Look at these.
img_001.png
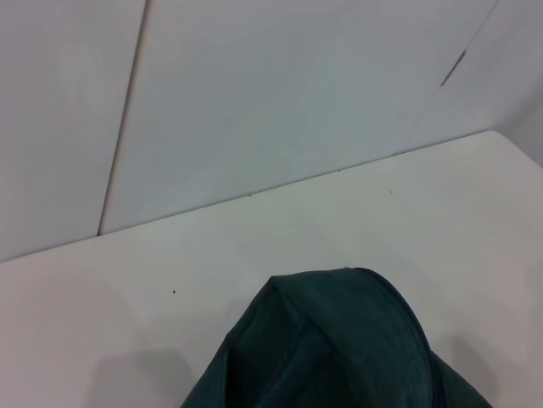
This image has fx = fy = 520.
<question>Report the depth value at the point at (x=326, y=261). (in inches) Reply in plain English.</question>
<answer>Estimated at 19 inches.</answer>
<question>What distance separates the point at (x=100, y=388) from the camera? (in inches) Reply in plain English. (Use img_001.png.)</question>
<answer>Depth: 13 inches.</answer>
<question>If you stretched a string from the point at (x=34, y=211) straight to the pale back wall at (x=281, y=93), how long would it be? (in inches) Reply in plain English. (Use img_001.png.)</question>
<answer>Best guess: 8 inches.</answer>
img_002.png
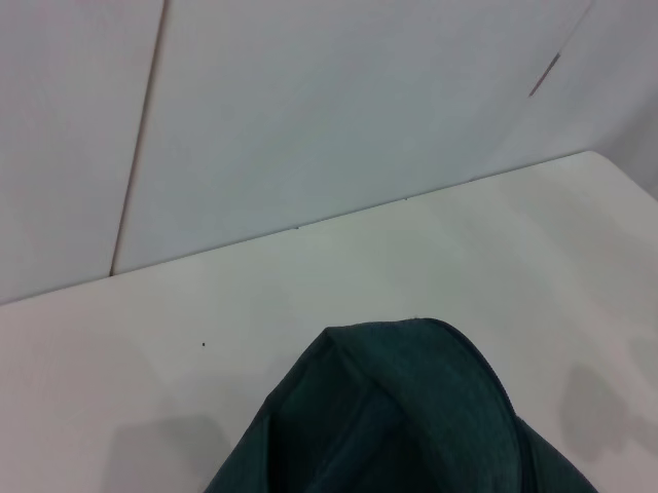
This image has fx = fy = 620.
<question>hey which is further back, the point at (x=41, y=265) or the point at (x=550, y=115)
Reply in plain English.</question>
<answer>The point at (x=550, y=115), by depth.</answer>
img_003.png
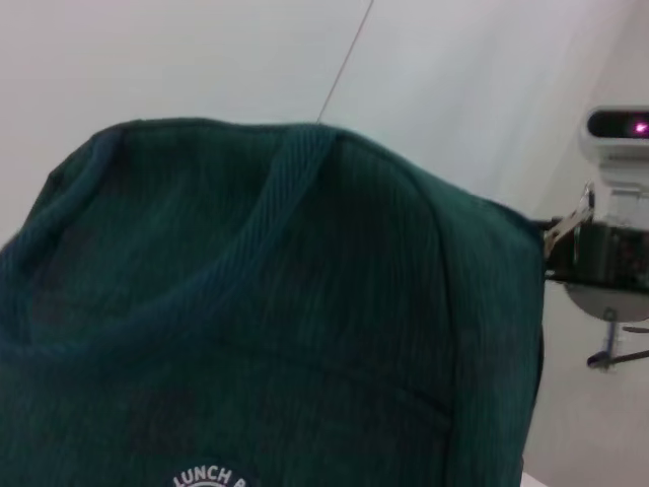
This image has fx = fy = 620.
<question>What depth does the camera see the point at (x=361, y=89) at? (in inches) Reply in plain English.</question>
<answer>Close to 29 inches.</answer>
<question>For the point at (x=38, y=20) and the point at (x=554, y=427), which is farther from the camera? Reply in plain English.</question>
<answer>Farther: the point at (x=554, y=427)</answer>
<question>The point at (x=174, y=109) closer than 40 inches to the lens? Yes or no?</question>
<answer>yes</answer>
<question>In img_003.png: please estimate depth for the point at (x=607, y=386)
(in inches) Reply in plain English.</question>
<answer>Roughly 58 inches.</answer>
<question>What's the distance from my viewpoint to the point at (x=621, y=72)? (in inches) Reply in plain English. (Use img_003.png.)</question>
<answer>Around 62 inches.</answer>
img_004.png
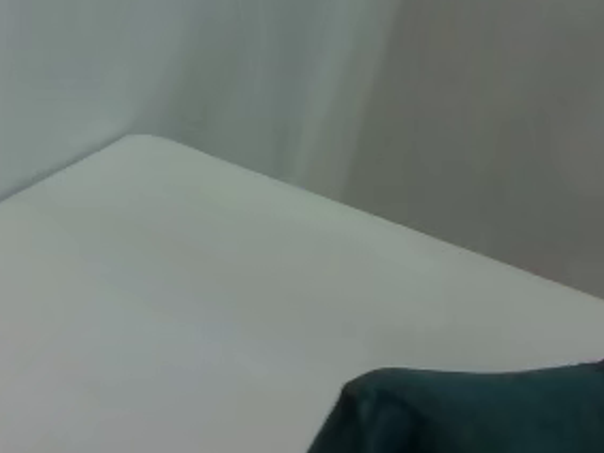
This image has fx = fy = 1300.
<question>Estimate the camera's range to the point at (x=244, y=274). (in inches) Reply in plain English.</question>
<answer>Maybe 29 inches.</answer>
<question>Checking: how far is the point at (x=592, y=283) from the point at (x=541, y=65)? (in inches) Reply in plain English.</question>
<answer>I get 11 inches.</answer>
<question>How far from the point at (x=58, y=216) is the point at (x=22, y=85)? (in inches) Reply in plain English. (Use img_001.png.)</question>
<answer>It comes to 5 inches.</answer>
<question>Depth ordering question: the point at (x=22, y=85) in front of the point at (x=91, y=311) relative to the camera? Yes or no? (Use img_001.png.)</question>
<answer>yes</answer>
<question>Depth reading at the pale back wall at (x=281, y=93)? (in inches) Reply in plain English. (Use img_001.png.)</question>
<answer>Depth: 16 inches.</answer>
